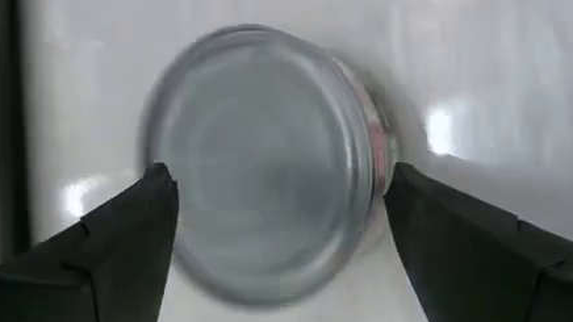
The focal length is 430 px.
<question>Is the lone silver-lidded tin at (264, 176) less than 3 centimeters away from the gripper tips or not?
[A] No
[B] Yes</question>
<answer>B</answer>
